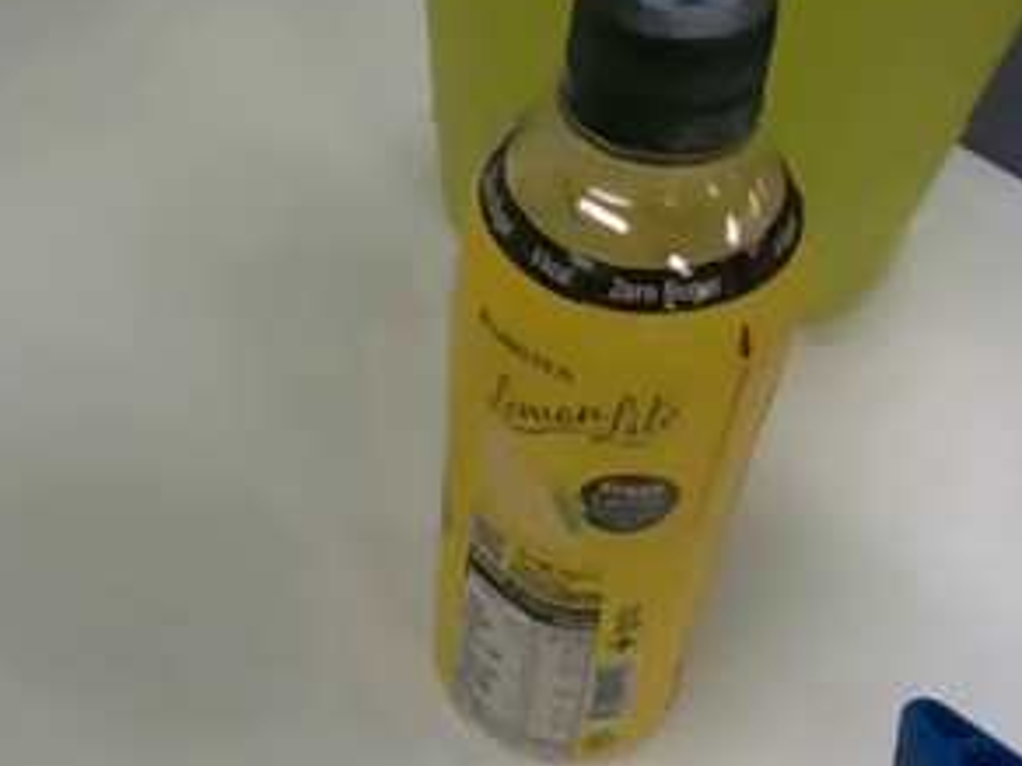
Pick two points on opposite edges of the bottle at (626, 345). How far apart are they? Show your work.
True span ≈ 5.7 cm
Endpoints: (457, 323), (783, 366)
Apparent span = √((783 - 457)² + (366 - 323)²) = 329 px
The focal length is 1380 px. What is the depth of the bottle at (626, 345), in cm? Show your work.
Depth = focal length · true span / apparent span = 1380 · 5.7 / 329 = 23.9 cm
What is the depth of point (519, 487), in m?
0.26
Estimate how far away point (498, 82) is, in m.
0.38
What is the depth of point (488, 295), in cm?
23.3
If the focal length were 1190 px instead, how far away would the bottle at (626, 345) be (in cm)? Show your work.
Depth = focal length · true span / apparent span = 1190 · 5.7 / 329 = 20.6 cm
